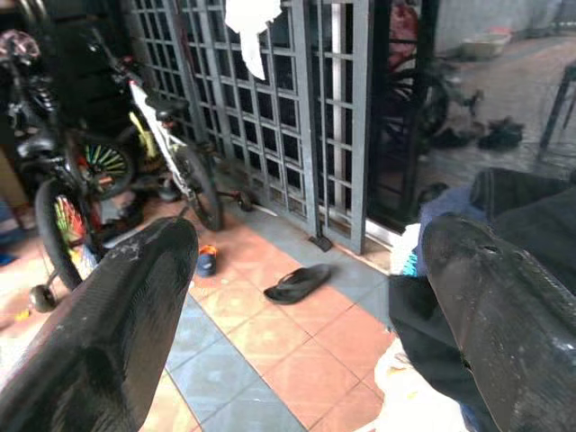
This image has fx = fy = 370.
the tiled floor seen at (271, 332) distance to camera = 111.3 centimeters
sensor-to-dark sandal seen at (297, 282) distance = 121.4 centimeters
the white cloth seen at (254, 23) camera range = 115.9 centimeters
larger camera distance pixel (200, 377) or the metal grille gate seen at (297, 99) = the metal grille gate seen at (297, 99)
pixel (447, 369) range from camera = 25.3 centimeters
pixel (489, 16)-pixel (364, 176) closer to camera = pixel (489, 16)
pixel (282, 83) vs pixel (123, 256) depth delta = 117.2 centimeters
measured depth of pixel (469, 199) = 29.9 centimeters
